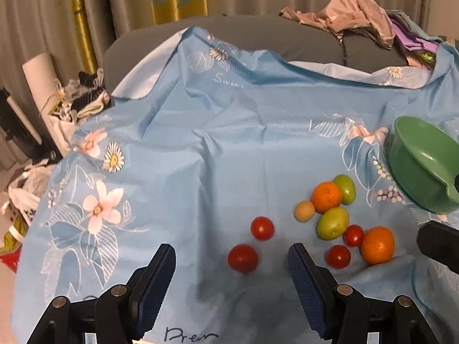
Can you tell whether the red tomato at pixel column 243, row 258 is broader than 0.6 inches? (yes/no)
Yes.

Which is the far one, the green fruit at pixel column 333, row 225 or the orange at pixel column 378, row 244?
green fruit

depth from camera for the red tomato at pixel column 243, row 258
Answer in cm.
21.8

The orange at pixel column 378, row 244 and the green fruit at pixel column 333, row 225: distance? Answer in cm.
5.9

